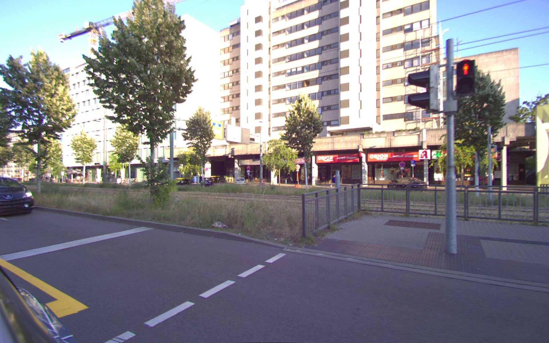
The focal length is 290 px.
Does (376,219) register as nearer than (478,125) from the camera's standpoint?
Yes

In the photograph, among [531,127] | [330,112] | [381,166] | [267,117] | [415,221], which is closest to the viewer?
[415,221]

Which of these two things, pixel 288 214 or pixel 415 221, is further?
pixel 415 221

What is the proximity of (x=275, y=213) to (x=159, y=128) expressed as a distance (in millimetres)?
5141

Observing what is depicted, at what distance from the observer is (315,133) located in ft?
69.0

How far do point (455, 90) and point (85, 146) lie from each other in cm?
4003

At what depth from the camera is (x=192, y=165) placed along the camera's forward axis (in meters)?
44.6

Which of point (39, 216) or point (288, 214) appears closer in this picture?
point (288, 214)

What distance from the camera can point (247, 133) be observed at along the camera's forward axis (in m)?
36.1

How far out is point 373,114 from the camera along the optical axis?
153ft

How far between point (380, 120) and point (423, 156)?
20.8 metres

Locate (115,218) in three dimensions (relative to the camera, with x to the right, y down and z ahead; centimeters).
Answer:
(-454, 138, 840)

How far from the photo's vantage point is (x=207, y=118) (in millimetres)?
25269

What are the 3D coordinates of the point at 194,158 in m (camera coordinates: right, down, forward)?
(-12.09, -1.91, 45.26)

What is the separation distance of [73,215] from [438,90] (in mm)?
11156

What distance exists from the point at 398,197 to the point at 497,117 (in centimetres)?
640

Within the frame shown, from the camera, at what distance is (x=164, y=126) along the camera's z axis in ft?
32.4

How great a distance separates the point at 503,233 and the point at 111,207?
12051mm

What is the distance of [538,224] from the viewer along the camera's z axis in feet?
23.2

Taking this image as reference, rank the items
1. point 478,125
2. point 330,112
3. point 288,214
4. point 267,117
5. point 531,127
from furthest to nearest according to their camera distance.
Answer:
point 267,117
point 330,112
point 531,127
point 478,125
point 288,214

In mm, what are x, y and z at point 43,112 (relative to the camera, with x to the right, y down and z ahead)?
(-12680, -3151, 15961)

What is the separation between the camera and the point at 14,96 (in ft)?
45.7

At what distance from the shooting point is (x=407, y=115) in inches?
1851
